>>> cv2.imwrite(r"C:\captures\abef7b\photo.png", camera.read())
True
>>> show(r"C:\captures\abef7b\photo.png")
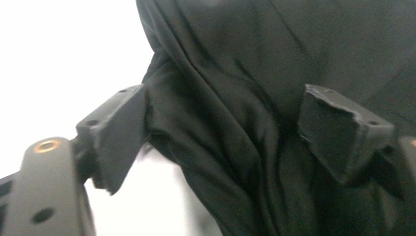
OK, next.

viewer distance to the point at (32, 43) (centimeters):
11.3
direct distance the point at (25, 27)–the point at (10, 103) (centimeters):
4.6
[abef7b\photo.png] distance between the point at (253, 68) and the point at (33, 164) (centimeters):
10.1
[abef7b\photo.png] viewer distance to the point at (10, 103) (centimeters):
9.9
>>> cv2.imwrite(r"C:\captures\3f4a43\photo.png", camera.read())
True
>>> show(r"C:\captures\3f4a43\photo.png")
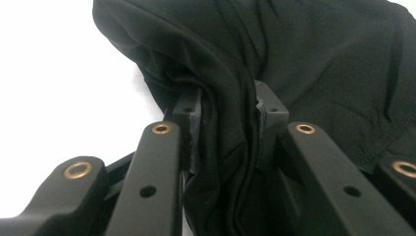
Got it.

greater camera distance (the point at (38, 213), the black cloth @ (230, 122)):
black cloth @ (230, 122)
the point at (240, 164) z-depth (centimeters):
8.4
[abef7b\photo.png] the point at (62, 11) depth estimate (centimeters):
12.4
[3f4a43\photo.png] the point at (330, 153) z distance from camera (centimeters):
6.1
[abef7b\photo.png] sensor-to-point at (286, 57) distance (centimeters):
11.8
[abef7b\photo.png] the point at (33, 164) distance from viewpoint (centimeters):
5.7
